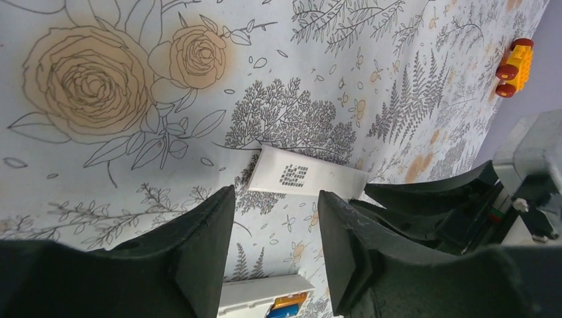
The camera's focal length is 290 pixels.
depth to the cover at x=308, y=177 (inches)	8.0
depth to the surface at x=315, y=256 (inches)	10.8
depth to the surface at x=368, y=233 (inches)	3.5
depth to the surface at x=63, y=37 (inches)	3.5
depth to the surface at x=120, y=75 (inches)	4.1
